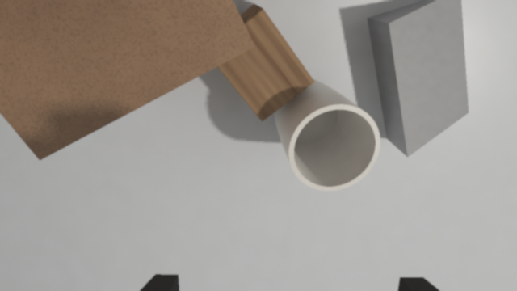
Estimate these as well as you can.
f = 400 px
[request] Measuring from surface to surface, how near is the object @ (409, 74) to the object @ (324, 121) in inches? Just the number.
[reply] 1.3
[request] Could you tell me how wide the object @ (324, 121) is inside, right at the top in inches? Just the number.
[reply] 2.2
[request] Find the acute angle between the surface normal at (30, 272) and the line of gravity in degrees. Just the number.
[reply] 0
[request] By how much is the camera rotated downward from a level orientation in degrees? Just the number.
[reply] 66
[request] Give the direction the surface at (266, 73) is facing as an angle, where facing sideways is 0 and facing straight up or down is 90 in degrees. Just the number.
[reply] 90
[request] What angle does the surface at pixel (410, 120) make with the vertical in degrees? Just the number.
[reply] 63
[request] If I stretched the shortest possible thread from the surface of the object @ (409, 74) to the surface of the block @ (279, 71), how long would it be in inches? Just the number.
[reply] 2.4
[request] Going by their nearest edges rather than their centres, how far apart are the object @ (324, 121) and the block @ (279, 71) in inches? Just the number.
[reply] 0.2
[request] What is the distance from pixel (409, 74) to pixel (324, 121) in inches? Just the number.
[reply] 2.9
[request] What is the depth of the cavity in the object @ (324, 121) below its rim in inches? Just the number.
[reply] 2.8
